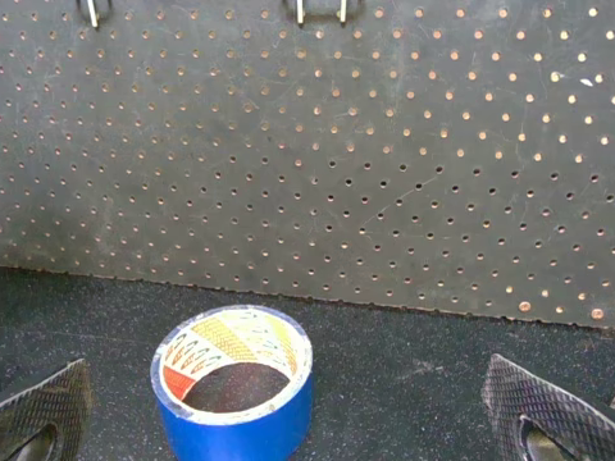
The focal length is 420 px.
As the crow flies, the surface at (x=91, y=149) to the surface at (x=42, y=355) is 16.5 cm.
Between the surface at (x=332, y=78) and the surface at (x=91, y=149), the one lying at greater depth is the surface at (x=91, y=149).
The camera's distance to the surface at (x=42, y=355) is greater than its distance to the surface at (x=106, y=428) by 4.9 cm.
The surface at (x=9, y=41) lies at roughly 31.6 cm from the camera.
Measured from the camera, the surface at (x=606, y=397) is 27.5 cm away.
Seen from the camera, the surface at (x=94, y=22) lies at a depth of 29.7 cm.
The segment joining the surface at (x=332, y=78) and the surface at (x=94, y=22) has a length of 17.8 cm.
